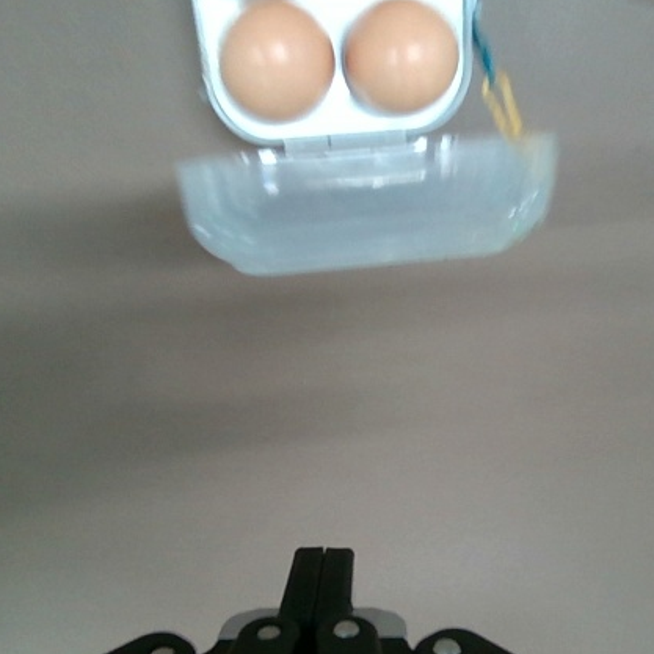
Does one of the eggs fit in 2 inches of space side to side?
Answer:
yes
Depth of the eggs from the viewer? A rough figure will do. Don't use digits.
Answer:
eight inches
